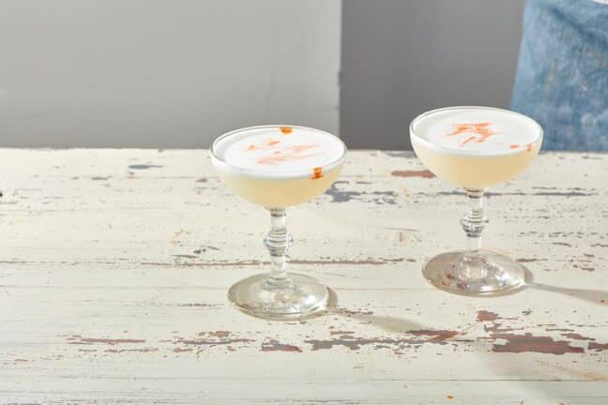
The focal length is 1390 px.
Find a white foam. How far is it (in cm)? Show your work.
Position in the image: (279, 149)
Endpoints: (213, 149), (343, 149)
Span in pixels = 343 − 213 = 130 px
Physical span ≈ 9.2 cm
Depth = focal length × physical span ÷ span in pixels = 1390 × 9.2 ÷ 130 = 98.4 cm
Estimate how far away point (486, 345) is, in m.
0.945
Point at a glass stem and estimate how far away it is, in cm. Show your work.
Position in the image: (278, 249)
Endpoints: (278, 208), (279, 288)
Span in pixels = √((279 − 278)² + (288 − 208)²) = 80 px
Physical span ≈ 5.7 cm
Depth = focal length × physical span ÷ span in pixels = 1390 × 5.7 ÷ 80 = 99.0 cm
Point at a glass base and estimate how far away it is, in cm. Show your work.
Position in the image: (280, 297)
Endpoints: (228, 295), (328, 299)
Span in pixels = √((328 − 228)² + (299 − 295)²) = 100 px
Physical span ≈ 7.3 cm
Depth = focal length × physical span ÷ span in pixels = 1390 × 7.3 ÷ 100 = 101.5 cm
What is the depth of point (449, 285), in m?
1.027
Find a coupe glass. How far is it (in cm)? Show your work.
Position in the image: (278, 239)
Endpoints: (274, 127), (281, 318)
Span in pixels = √((281 − 274)² + (318 − 127)²) = 191 px
Physical span ≈ 13.7 cm
Depth = focal length × physical span ÷ span in pixels = 1390 × 13.7 ÷ 191 = 99.7 cm
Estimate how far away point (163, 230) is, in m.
1.130
